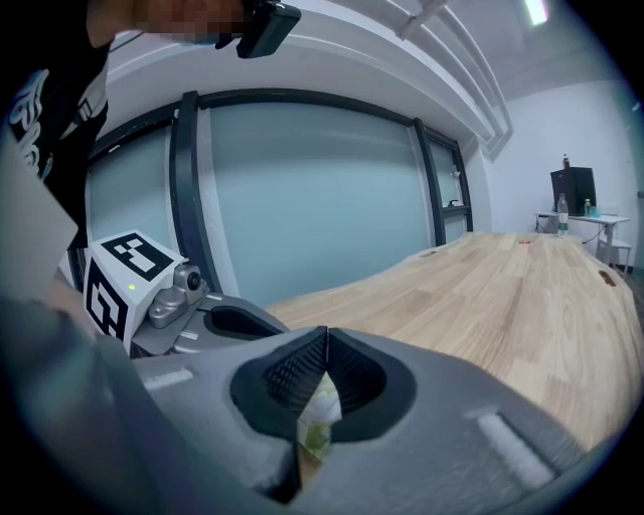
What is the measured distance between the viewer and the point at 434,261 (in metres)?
0.51

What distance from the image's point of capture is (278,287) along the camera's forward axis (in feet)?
2.49

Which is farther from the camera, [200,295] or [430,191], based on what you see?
[430,191]

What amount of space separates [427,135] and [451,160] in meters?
0.62

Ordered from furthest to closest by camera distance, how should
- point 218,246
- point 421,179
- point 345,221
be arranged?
point 421,179 > point 345,221 > point 218,246

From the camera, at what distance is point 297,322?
1.038 ft

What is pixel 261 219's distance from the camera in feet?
2.29

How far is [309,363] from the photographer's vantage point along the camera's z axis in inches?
2.93

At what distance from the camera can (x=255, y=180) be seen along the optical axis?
26.30 inches

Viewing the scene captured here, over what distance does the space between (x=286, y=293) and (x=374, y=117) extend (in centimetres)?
136.3

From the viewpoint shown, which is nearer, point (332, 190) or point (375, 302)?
point (375, 302)

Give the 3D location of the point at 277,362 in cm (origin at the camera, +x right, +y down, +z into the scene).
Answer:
(-2.0, 4.6, 5.4)

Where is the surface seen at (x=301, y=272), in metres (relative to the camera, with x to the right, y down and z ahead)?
(-0.126, 0.110, 0.798)

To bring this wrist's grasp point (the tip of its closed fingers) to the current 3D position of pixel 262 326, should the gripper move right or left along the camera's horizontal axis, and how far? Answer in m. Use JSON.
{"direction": "left", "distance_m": 0.055}

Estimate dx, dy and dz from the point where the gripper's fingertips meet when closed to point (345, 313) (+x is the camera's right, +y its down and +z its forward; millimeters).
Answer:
(52, 84, 214)

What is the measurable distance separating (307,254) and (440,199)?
1.20 metres

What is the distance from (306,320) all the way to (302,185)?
0.67 metres

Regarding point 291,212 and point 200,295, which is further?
point 291,212

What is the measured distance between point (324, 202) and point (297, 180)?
0.19m

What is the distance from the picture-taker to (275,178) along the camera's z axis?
0.70 metres

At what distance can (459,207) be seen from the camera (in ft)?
4.36

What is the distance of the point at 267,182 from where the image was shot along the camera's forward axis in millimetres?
691

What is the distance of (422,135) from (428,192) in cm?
50.5

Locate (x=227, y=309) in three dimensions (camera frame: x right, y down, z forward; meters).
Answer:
(-0.099, 0.059, 0.134)

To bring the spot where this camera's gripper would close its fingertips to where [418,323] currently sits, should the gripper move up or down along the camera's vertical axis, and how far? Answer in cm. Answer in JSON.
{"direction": "down", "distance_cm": 7.6}

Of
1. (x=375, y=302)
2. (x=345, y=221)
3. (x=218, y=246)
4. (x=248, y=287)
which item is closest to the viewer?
(x=375, y=302)

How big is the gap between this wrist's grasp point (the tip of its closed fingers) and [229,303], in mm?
104
